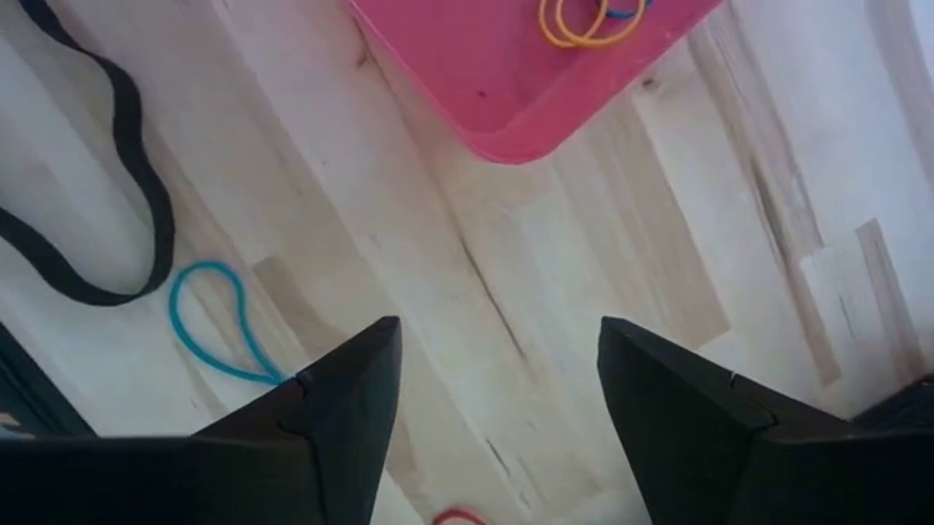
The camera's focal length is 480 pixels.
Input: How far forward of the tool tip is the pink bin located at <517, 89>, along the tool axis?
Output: 11.3 centimetres in the pointing direction.
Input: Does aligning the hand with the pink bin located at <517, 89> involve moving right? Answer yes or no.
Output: yes
